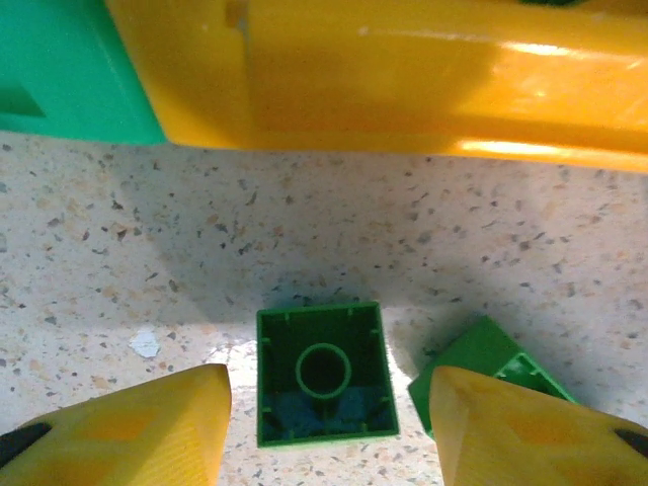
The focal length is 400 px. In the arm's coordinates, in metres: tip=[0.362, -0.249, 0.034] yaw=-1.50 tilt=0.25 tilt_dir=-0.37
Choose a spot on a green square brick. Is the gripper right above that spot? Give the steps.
Green square brick: at (324, 375)
Going straight down, the gripper lands at: (329, 387)
Error right in the image ≈ 0.000 m
Error up in the image ≈ -0.001 m
Image right, in the arm's axes = (cos(yaw), sin(yaw)) = (cos(-1.50), sin(-1.50)) = (0.071, -0.997)
Image up, in the arm's axes = (-sin(yaw), cos(yaw)) = (0.997, 0.071)
Move = error right × image right + error up × image up = 0.000 × (0.071, -0.997) + (-0.001) × (0.997, 0.071) = (-0.001, 0.000) m
New position = tip + move = (0.362, -0.249) + (-0.001, 0.000) = (0.361, -0.249) m
Length of the move = √((-0.001)² + 0.000²) = 0.001 m
Lined up (within 0.02 m)? 0.001 < 0.02, so yes
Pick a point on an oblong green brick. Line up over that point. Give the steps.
Oblong green brick: at (481, 359)
Going straight down, the gripper lands at: (329, 387)
Error right in the image ≈ 0.039 m
Error up in the image ≈ 0.002 m
Image right, in the arm's axes = (cos(yaw), sin(yaw)) = (cos(-1.50), sin(-1.50)) = (0.071, -0.997)
Image up, in the arm's axes = (-sin(yaw), cos(yaw)) = (0.997, 0.071)
Move = error right × image right + error up × image up = 0.039 × (0.071, -0.997) + 0.002 × (0.997, 0.071) = (0.005, -0.039) m
New position = tip + move = (0.362, -0.249) + (0.005, -0.039) = (0.367, -0.288) m
Length of the move = √(0.005² + (-0.039)²) = 0.039 m
Lined up before moving (within 0.02 m)? 0.039 ≥ 0.02, so no
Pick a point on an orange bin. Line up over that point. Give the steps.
Orange bin: at (405, 81)
Going straight down, the gripper lands at: (329, 387)
Error right in the image ≈ 0.010 m
Error up in the image ≈ 0.064 m
Image right, in the arm's axes = (cos(yaw), sin(yaw)) = (cos(-1.50), sin(-1.50)) = (0.071, -0.997)
Image up, in the arm's axes = (-sin(yaw), cos(yaw)) = (0.997, 0.071)
Move = error right × image right + error up × image up = 0.010 × (0.071, -0.997) + 0.064 × (0.997, 0.071) = (0.065, -0.005) m
New position = tip + move = (0.362, -0.249) + (0.065, -0.005) = (0.427, -0.254) m
Length of the move = √(0.065² + (-0.005)²) = 0.065 m
Lined up before moving (within 0.02 m)? 0.065 ≥ 0.02, so no
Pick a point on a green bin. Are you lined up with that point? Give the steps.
Green bin: at (56, 81)
Going straight down, the gripper lands at: (329, 387)
Error right in the image ≈ -0.041 m
Error up in the image ≈ 0.065 m
Image right, in the arm's axes = (cos(yaw), sin(yaw)) = (cos(-1.50), sin(-1.50)) = (0.071, -0.997)
Image up, in the arm's axes = (-sin(yaw), cos(yaw)) = (0.997, 0.071)
Move = error right × image right + error up × image up = -0.041 × (0.071, -0.997) + 0.065 × (0.997, 0.071) = (0.062, 0.045) m
New position = tip + move = (0.362, -0.249) + (0.062, 0.045) = (0.424, -0.204) m
Length of the move = √(0.062² + 0.045²) = 0.077 m
Lined up (within 0.02 m)? 0.077 ≥ 0.02, so no
